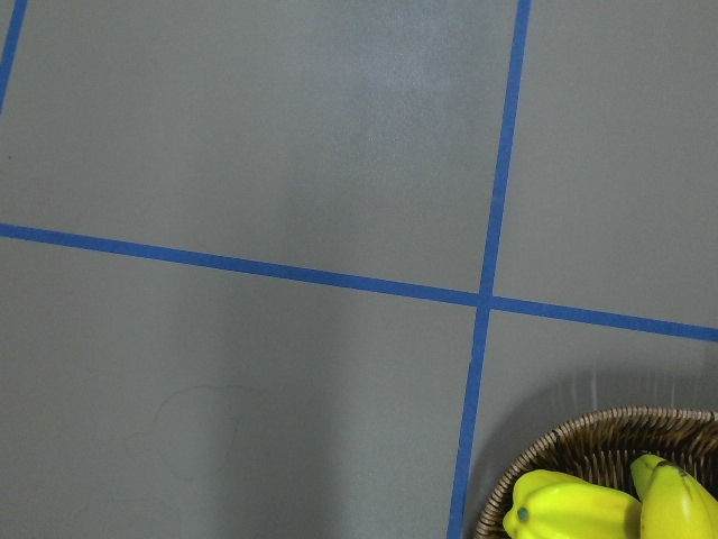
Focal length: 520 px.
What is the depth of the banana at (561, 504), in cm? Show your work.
Actual size ≈ 7.7 cm
Opposite edges: (513, 504), (640, 504)
Apparent size = 640 - 513 = 127 px
Depth = focal length * actual size / apparent size = 520 * 7.7 / 127 = 31.5 cm
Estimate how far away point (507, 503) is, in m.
0.35
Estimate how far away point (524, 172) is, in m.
0.40
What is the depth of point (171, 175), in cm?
40.1
